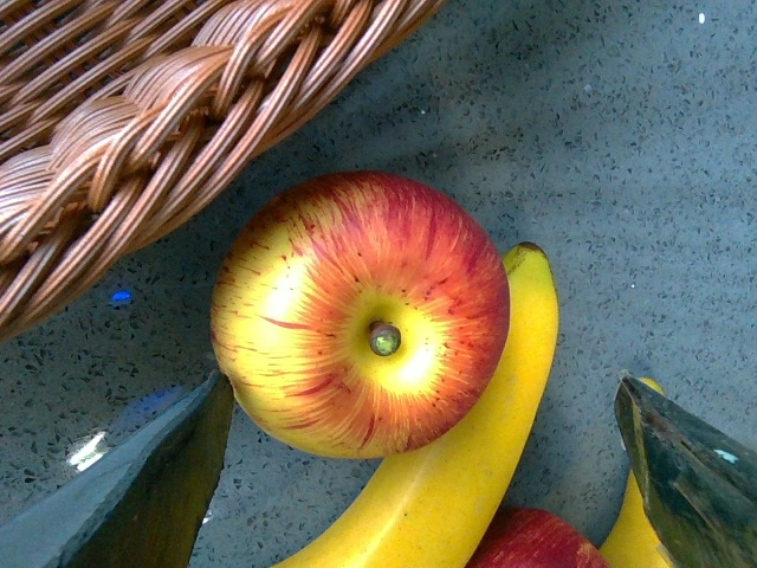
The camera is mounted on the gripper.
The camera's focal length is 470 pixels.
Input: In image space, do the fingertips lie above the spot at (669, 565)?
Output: Yes.
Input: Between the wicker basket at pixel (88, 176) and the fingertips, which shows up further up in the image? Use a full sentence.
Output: The wicker basket at pixel (88, 176) is further up in the image.
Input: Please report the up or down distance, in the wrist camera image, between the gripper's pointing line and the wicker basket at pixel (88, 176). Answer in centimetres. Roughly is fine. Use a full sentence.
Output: Relative to where the jaws point in the wrist view, the wicker basket is 5 centimeters up.
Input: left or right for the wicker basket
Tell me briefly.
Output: The wicker basket is positioned to the gripper's left.
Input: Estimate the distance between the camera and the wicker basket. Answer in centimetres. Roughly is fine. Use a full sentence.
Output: The camera is separated from the wicker basket by 7 centimeters.
